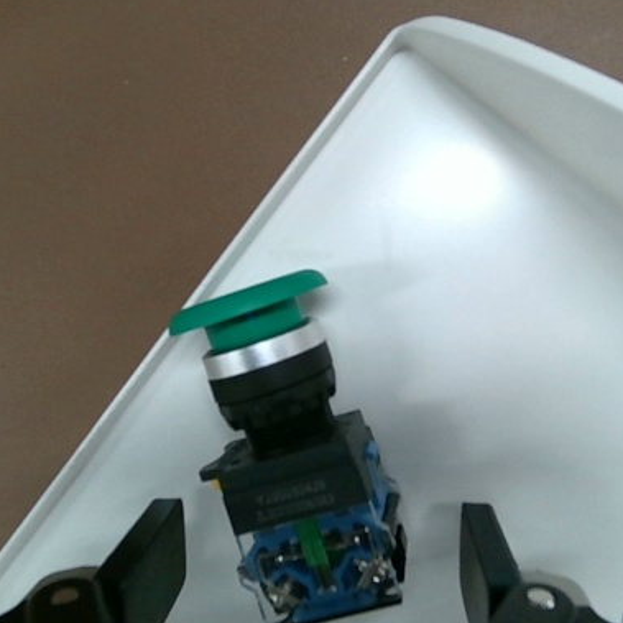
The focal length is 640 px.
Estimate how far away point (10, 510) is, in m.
0.265
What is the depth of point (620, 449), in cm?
17.7
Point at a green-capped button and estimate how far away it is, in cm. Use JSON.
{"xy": [257, 313], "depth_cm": 14.3}
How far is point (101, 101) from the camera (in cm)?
25.4
